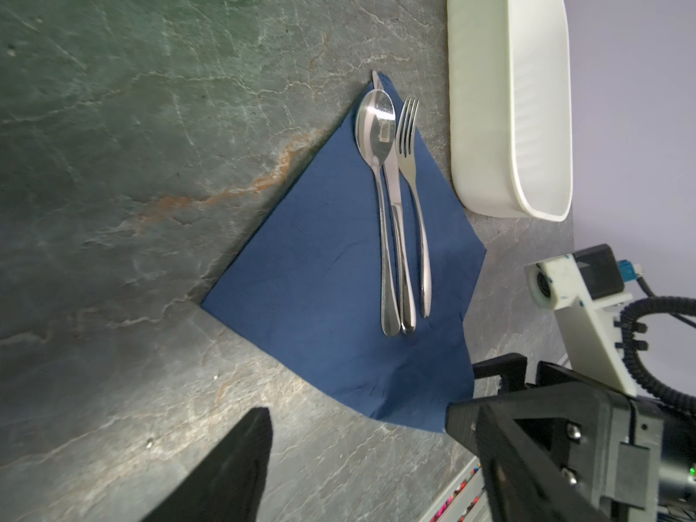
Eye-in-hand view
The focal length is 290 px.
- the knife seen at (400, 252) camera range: 0.23 m.
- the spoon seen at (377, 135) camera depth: 0.21 m.
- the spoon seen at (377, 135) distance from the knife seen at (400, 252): 0.08 m.
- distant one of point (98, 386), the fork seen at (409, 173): The fork seen at (409, 173).
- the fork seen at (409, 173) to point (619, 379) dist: 0.19 m.
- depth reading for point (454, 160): 0.27 m.
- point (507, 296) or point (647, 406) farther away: Point (507, 296).
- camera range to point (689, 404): 0.16 m.
